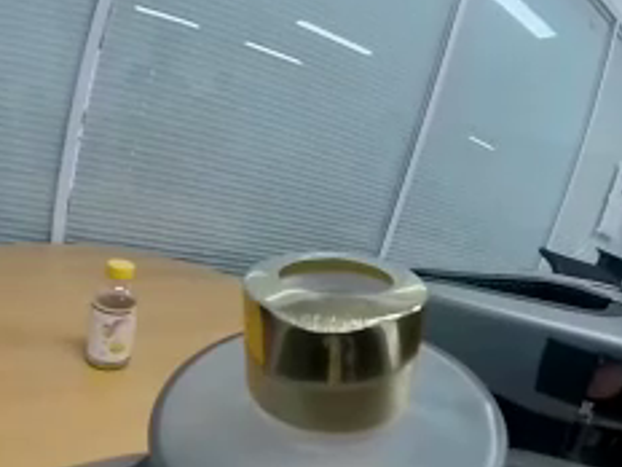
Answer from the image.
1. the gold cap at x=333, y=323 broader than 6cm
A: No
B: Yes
A: No
